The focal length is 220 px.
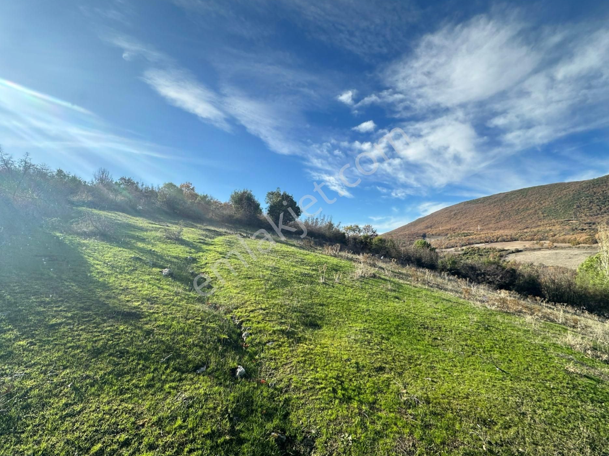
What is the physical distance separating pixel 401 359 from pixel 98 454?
609cm

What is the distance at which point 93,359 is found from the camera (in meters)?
4.60

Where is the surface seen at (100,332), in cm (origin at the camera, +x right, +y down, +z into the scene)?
(-473, 244, 531)

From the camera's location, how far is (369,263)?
18.8 m

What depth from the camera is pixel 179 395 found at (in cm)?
417

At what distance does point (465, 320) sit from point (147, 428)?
1037 centimetres

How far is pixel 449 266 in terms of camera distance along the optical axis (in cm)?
2310

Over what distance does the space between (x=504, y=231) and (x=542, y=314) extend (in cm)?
4897

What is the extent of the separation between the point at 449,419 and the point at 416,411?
585mm

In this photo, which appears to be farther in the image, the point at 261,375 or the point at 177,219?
the point at 177,219

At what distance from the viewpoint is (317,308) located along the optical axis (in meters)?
8.61

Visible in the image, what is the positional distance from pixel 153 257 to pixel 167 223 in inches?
552

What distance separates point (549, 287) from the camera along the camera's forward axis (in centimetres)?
1675

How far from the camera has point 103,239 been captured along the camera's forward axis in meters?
12.2

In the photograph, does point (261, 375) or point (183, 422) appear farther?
point (261, 375)

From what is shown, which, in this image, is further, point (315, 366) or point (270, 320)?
point (270, 320)

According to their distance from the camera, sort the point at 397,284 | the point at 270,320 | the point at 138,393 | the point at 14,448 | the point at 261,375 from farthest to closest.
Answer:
the point at 397,284
the point at 270,320
the point at 261,375
the point at 138,393
the point at 14,448

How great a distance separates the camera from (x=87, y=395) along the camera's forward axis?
3.90m

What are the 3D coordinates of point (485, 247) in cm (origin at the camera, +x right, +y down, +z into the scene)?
(3073, 328, 3717)

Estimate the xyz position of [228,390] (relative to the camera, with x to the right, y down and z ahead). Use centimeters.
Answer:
(-149, 322, 451)

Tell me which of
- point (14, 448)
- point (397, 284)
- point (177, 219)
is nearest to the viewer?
point (14, 448)

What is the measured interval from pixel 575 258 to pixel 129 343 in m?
37.6

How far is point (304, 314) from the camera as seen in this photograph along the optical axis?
8004 millimetres
